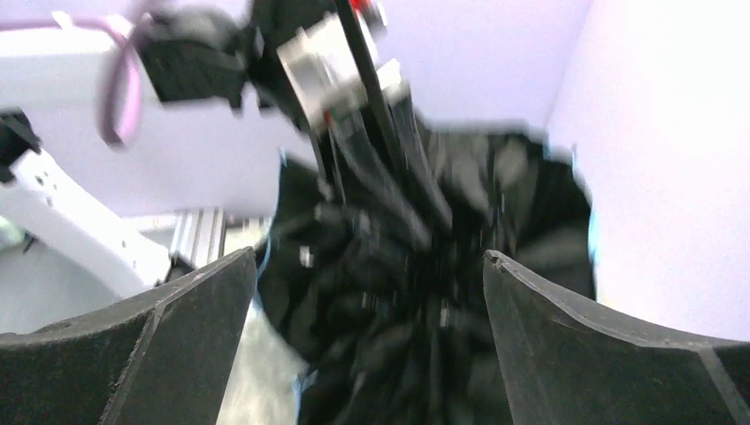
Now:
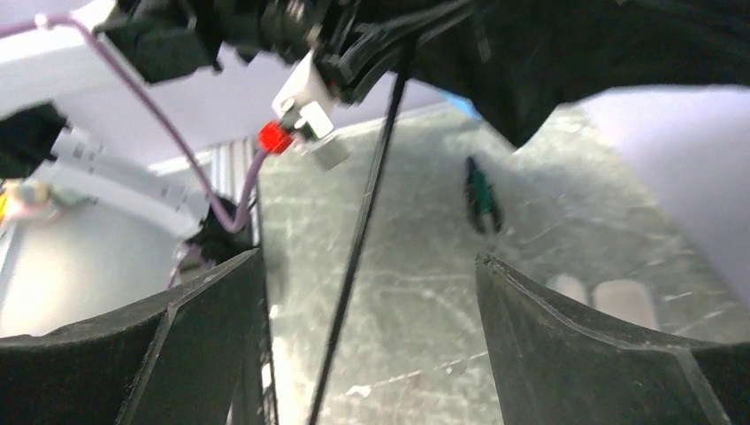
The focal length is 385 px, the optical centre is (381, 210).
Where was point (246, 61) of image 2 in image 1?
[262, 111]
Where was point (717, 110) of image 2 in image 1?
[688, 239]
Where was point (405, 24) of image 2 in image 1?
moved
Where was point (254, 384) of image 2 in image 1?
out of view
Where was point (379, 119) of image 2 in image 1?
hidden
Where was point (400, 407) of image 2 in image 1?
out of view
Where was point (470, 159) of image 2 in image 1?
hidden
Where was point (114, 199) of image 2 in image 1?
[56, 242]
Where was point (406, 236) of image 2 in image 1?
hidden
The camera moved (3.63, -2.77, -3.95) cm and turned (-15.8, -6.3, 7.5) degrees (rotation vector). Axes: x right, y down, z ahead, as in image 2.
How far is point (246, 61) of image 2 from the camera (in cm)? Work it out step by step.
In image 1: (262, 111)
Lens distortion: small
With the camera's turn undone = (262, 111) rotated by (15.8, 6.3, -7.5) degrees = (277, 7)
Disparity in y = 7 − 61 = -54 px
Pixels from centre = 7 − 210 = -203 px
Depth = (focal length × move down − pixels from centre × move ahead) / disparity = (385 × (-2.77) − (-203) × (-3.95)) / (-54) = (-1066.45 − 801.85) / (-54) = -1868.3 / (-54) = 34.6 cm
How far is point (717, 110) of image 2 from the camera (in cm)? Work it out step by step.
In image 1: (688, 239)
Lens distortion: small
With the camera's turn undone = (688, 239) rotated by (15.8, 6.3, -7.5) degrees = (771, 80)
Disparity in x = 771 − 717 = 54 px
Pixels from centre = 771 − 381 = 390 px
Depth = (focal length × move right − pixels from centre × move ahead) / disparity = (385 × 3.63 − 390 × (-3.95)) / 54 = (1397.55 − (-1540.5)) / 54 = 2938.05 / 54 = 54.4 cm
